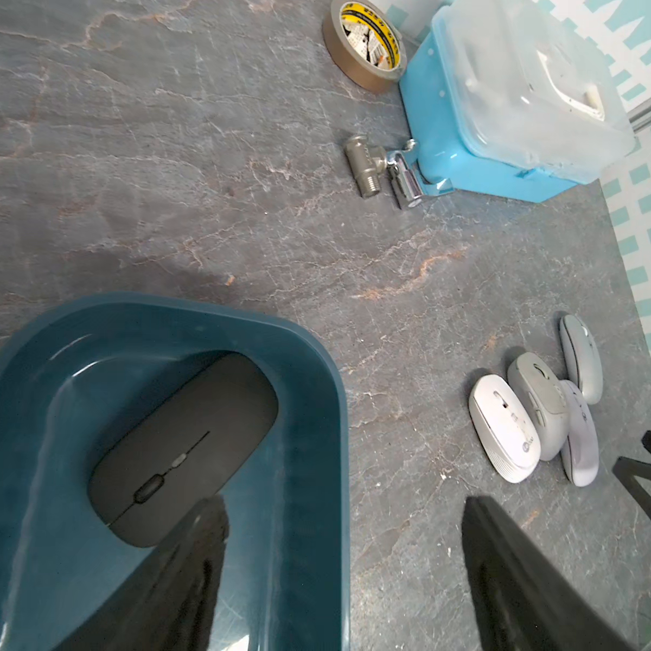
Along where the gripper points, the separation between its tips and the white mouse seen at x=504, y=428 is 200 mm.
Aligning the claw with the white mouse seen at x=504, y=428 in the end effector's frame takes 157 mm right and 156 mm down.
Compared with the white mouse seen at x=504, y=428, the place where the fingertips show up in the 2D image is lower.
